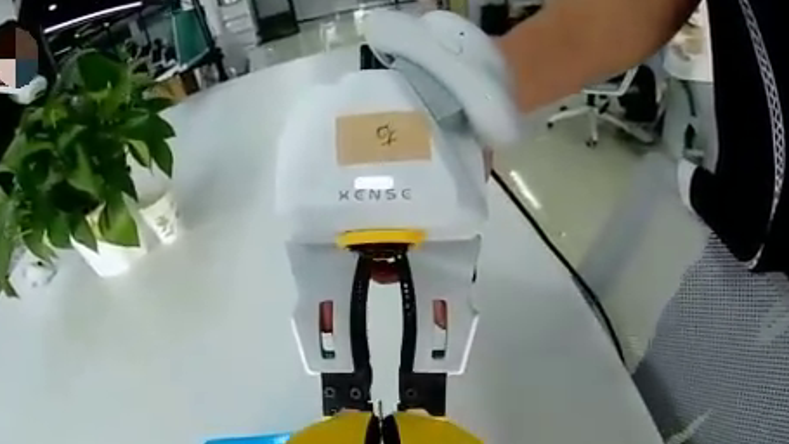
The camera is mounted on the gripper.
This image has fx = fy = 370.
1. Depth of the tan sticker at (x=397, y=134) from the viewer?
The depth is 9.8 centimeters.
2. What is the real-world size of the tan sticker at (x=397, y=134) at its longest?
Maybe 2.6 centimeters.
